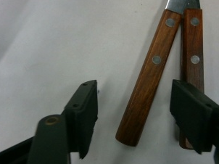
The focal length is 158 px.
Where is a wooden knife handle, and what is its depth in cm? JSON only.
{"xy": [149, 77], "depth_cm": 10.9}
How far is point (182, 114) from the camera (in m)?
0.084
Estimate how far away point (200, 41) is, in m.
0.109
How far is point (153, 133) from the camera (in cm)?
11.5
